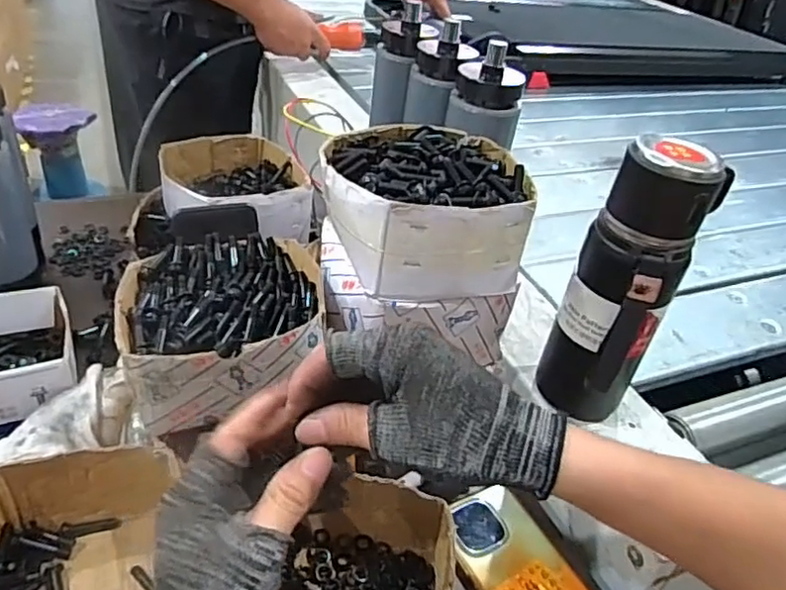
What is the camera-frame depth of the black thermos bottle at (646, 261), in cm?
48.7
